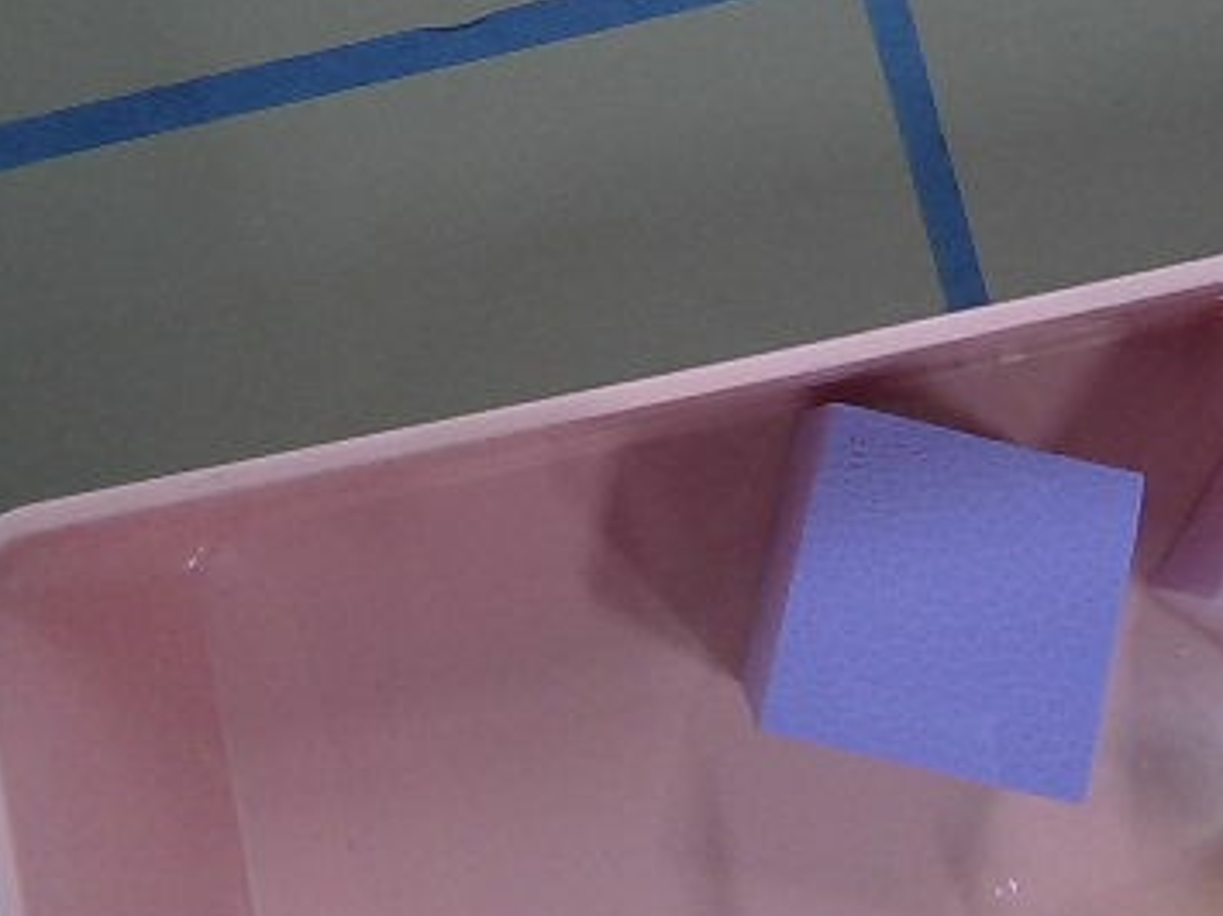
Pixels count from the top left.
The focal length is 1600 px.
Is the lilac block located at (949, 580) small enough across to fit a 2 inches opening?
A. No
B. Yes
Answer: A
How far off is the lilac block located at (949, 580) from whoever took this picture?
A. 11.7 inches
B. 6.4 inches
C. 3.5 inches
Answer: A
